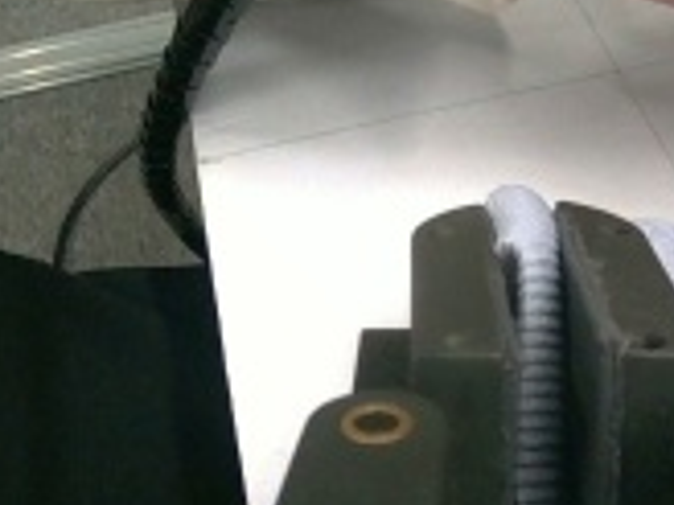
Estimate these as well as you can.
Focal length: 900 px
> Which one is more in the foreground, the point at (x=556, y=433) or the point at (x=367, y=88)? Reply in plain English.
The point at (x=556, y=433) is closest.
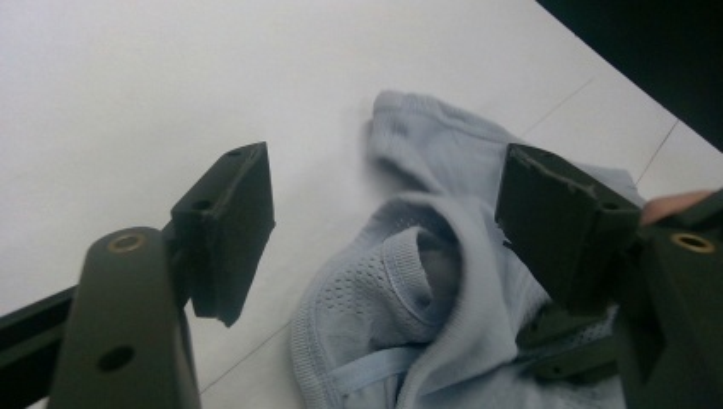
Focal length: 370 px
> Which one is more in the foreground, the point at (x=606, y=200) or the point at (x=162, y=193)? Reply in plain English.
The point at (x=606, y=200) is closest.
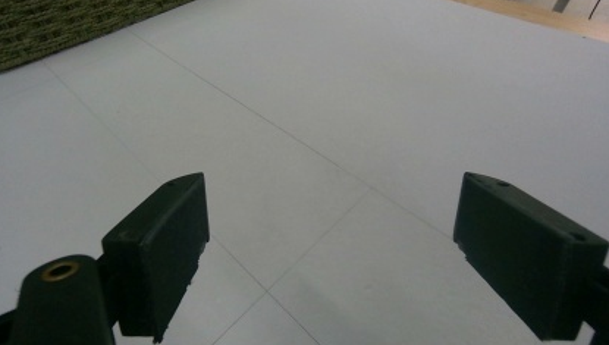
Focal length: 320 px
> Which one is more in the foreground, the point at (x=348, y=285) or the point at (x=596, y=288)? Reply in plain English.
The point at (x=596, y=288) is closest.
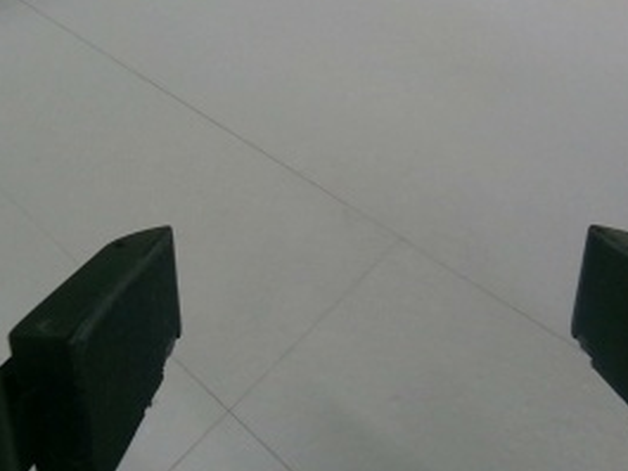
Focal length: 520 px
> Which one is more in the foreground, the point at (x=437, y=353) or the point at (x=617, y=226)? Reply in plain English.
The point at (x=437, y=353) is closest.
